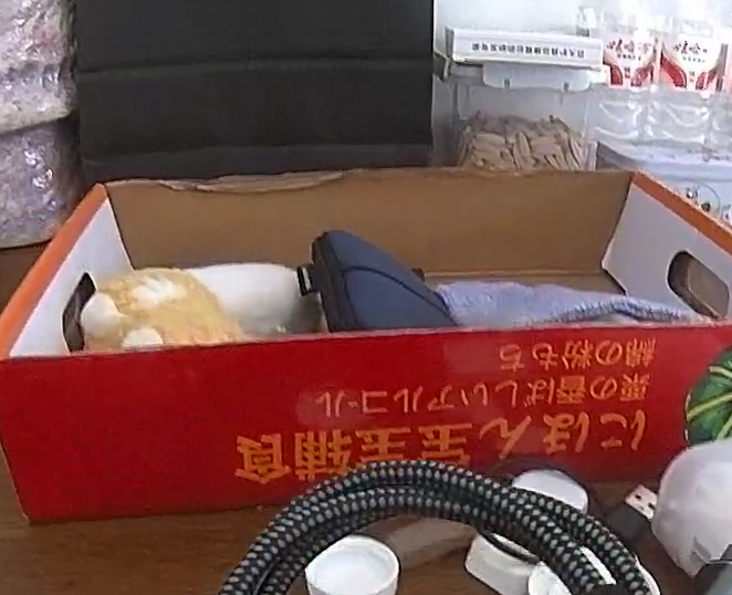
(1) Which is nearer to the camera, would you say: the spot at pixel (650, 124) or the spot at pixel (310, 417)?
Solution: spot at pixel (310, 417)
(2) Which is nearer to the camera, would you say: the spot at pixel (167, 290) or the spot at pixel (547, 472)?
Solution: spot at pixel (547, 472)
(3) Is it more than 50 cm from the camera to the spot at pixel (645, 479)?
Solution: no
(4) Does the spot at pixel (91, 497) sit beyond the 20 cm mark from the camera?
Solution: yes
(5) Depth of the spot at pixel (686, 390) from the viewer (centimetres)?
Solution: 29.4
